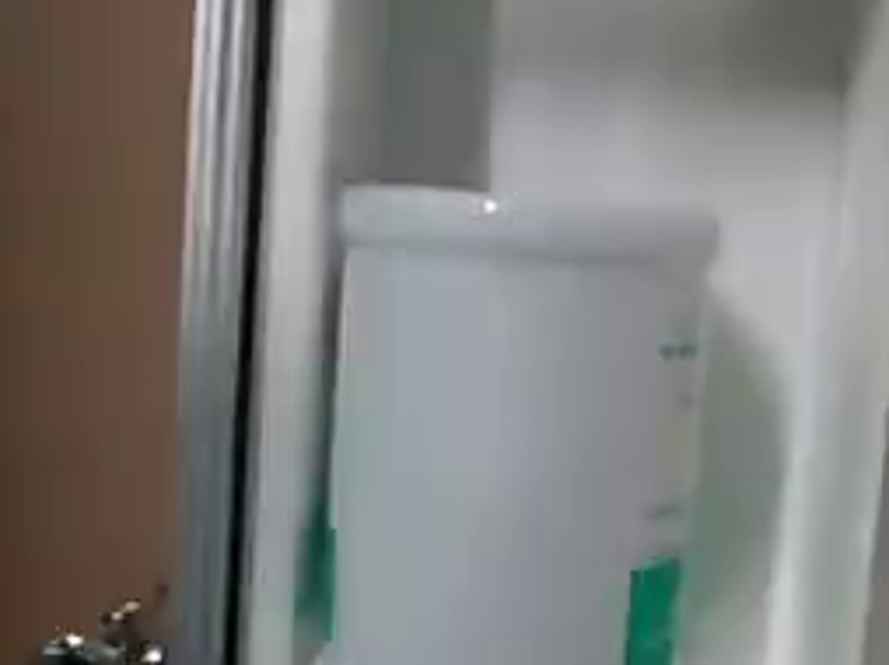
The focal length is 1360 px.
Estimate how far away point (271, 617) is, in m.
0.156
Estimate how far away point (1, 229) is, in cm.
26.2
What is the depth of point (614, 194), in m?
0.185
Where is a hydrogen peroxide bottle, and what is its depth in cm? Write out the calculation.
Position in the image: (502, 540)
Edge pixels: (321, 599), (681, 624)
Size in the image = √((681 - 321)² + (624 - 599)²) = 361 px
True size ≈ 4.2 cm
Distance = focal length × true size / size in the image = 1360 × 4.2 / 361 = 15.8 cm
